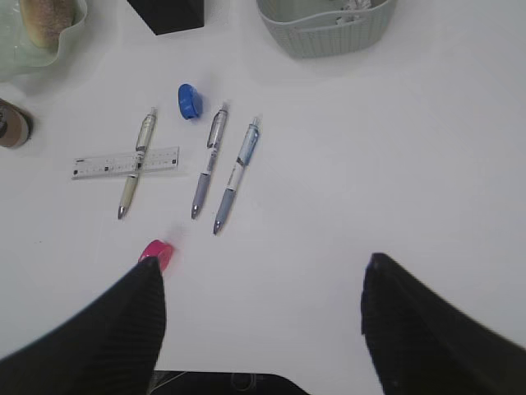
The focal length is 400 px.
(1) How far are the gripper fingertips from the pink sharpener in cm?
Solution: 36.1
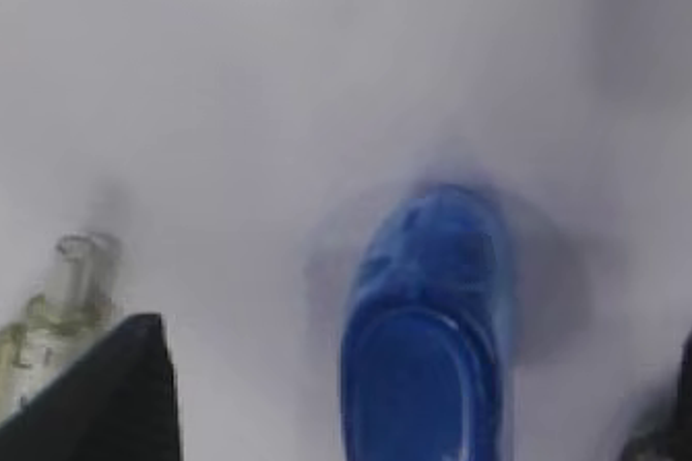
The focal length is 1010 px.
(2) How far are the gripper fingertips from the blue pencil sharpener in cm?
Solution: 0.8
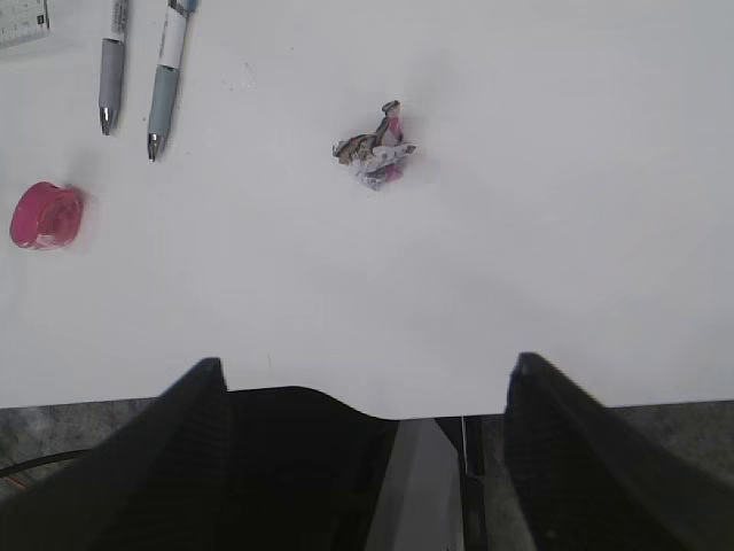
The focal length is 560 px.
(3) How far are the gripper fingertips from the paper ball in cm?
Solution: 16.9
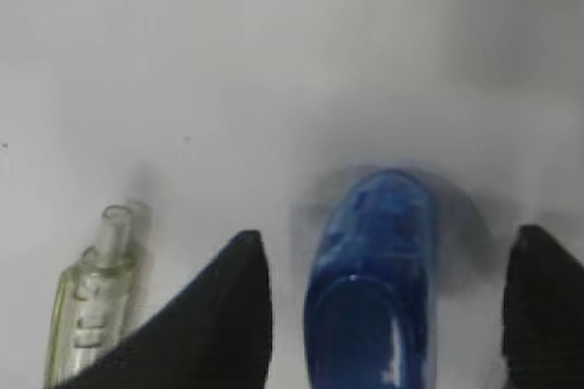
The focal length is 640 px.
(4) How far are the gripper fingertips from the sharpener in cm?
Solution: 2.7
